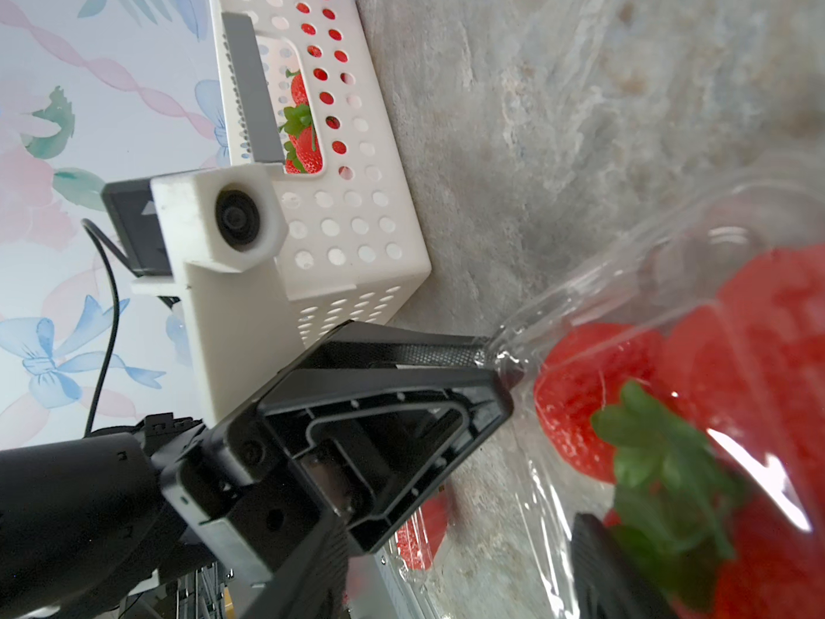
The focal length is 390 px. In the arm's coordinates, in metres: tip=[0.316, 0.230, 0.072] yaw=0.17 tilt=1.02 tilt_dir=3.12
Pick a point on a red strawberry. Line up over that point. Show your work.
Red strawberry: pixel (581, 380)
Spot straight below the gripper: (635, 447)
Gap right in the image ~ 0.003 m
Gap up in the image ~ 0.032 m
Image right, in the arm's axes = (cos(yaw), sin(yaw)) = (cos(0.17), sin(0.17)) = (0.986, 0.169)
Image up, in the arm's axes = (-sin(yaw), cos(yaw)) = (-0.169, 0.986)
Move = gap right * image right + gap up * image up = 0.003 * (0.986, 0.169) + 0.032 * (-0.169, 0.986) = (-0.002, 0.032) m
Goal = tip + move = (0.316, 0.230) + (-0.002, 0.032) = (0.314, 0.262) m
Length of the move = sqrt((-0.002)**2 + 0.032**2) = 0.032 m
Lined up before moving (within 0.02 m)? 0.032 >= 0.02, so no
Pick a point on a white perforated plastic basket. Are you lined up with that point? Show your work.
White perforated plastic basket: pixel (352, 261)
Spot straight below the gripper: (635, 447)
Gap right in the image ~ -0.135 m
Gap up in the image ~ 0.039 m
Image right, in the arm's axes = (cos(yaw), sin(yaw)) = (cos(0.17), sin(0.17)) = (0.986, 0.169)
Image up, in the arm's axes = (-sin(yaw), cos(yaw)) = (-0.169, 0.986)
Move = gap right * image right + gap up * image up = -0.135 * (0.986, 0.169) + 0.039 * (-0.169, 0.986) = (-0.140, 0.016) m
Goal = tip + move = (0.316, 0.230) + (-0.140, 0.016) = (0.176, 0.246) m
Length of the move = sqrt((-0.140)**2 + 0.016**2) = 0.141 m
Lined up (within 0.02 m)? 0.141 >= 0.02, so no
